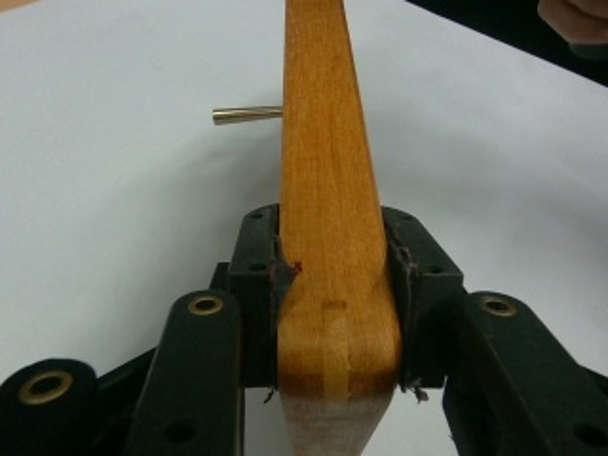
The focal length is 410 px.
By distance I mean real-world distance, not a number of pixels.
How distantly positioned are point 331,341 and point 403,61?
1.181 feet

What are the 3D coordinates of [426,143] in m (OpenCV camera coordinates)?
(0.090, -0.062, 0.307)

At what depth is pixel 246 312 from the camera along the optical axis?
0.252 feet

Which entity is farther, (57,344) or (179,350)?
(57,344)

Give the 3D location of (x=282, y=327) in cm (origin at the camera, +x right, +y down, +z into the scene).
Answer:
(-0.4, 1.8, 7.3)

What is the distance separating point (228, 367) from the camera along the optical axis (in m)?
0.06

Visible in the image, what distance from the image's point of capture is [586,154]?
1.105ft

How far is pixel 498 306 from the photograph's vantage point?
0.07 m

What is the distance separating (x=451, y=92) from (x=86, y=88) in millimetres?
288

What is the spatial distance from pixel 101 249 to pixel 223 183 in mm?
78

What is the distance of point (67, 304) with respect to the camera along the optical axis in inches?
7.17

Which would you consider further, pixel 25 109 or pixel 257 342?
pixel 25 109

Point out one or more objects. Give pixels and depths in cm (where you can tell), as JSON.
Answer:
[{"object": "small brass pin", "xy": [247, 116]}, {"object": "wooden bar", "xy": [331, 190], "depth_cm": 9.0}]

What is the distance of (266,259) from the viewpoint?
8.1 cm

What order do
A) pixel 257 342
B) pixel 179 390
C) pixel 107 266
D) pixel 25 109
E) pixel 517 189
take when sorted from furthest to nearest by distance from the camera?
pixel 517 189, pixel 25 109, pixel 107 266, pixel 257 342, pixel 179 390

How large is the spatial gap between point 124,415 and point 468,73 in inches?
16.08

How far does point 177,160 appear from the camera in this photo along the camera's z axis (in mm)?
249

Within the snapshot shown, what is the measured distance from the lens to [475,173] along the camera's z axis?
296mm
